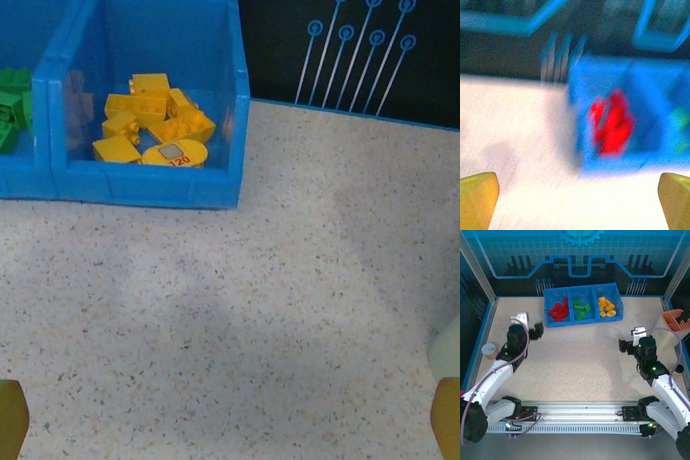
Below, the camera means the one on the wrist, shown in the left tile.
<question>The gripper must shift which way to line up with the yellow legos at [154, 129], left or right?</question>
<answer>Left</answer>
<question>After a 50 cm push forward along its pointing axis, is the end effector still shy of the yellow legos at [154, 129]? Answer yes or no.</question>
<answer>No</answer>
